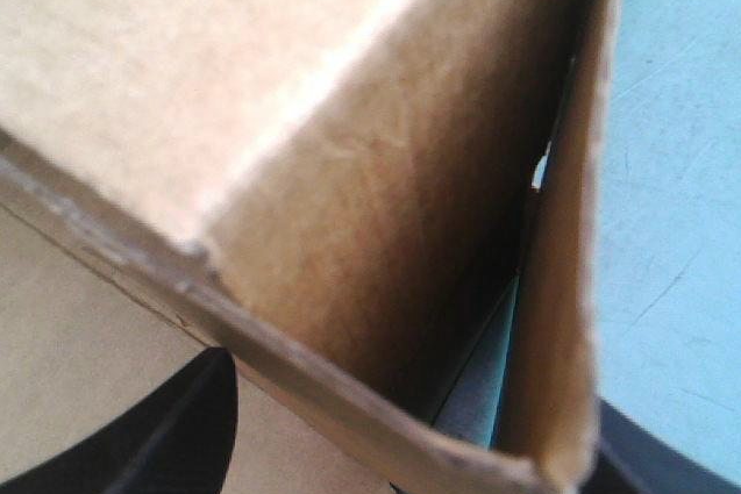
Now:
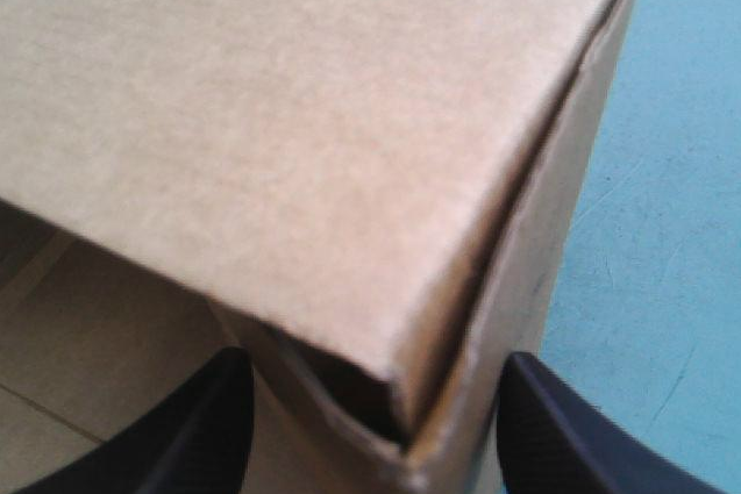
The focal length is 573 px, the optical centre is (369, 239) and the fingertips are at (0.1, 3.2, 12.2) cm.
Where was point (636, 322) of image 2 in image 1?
[644, 218]
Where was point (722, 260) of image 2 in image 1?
out of view
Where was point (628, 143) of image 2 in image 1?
[682, 22]
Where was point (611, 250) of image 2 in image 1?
[634, 141]
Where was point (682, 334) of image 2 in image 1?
[690, 234]
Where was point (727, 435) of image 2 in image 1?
[714, 339]
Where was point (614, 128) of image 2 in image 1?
[671, 3]
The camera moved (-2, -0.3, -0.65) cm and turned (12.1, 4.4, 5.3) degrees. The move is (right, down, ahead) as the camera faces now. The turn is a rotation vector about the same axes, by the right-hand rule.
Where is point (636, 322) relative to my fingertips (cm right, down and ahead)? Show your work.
Same point in image 1: (644, 218)
Lens distortion: small
With the camera's turn undone = (644, 218) rotated by (-12.1, -4.4, -5.3) degrees = (597, 316)
Parallax in x = 597 − 636 = -39 px
Pixels from centre = 597 − 369 = 228 px
Depth = (focal length × move right − pixels from centre × move ahead) ÷ parallax = (573 × (-2) − 228 × (-0.65)) ÷ (-39) = (-1146 − (-148.2)) ÷ (-39) = -997.8 ÷ (-39) = 25.6 cm
Right of the camera = (x − centre x) × depth ÷ focal length = (636 − 369) × 25.6 ÷ 573 = 11.9 cm
Down from the camera = (y − centre y) × depth ÷ focal length = (322 − 239) × 25.6 ÷ 573 = 3.7 cm
From the fingertips = (right, down, depth) − fingertips = (11.9, 3.7, 25.6) − (0.1, 3.2, 12.2) = (11.8, 0.5, 13.4) cm
Would the fingertips close on that exact spot? no
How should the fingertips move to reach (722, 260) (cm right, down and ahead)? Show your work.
Same point in image 1: out of view, so can't triangulate
Depth by eye ≈ 26.6 cm
Right of the camera ≈ 16.2 cm
Down from the camera ≈ 1.0 cm
From the fingertips = (right, down, depth) − fingertips = (16.2, 1.0, 26.6) − (0.1, 3.2, 12.2) = (16.1, -2.2, 14.4) cm
Would the fingertips close on that exact spot? no
